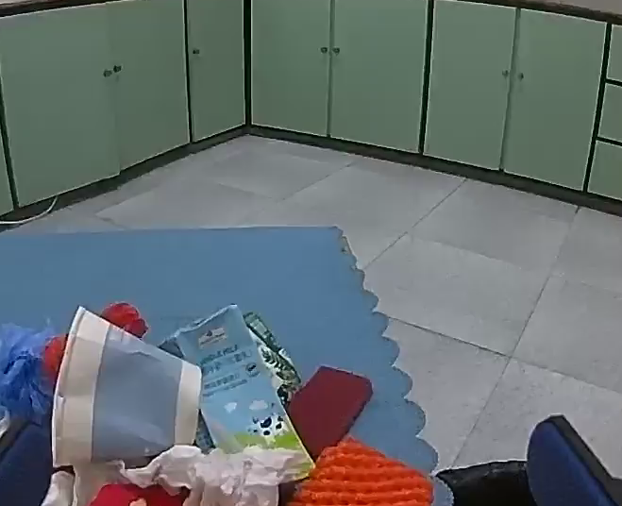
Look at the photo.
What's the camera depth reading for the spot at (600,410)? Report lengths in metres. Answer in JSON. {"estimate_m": 1.11}
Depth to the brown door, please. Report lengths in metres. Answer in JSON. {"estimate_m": null}
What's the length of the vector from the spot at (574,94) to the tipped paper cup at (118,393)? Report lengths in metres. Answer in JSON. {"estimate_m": 2.15}
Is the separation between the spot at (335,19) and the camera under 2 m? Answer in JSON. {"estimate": false}
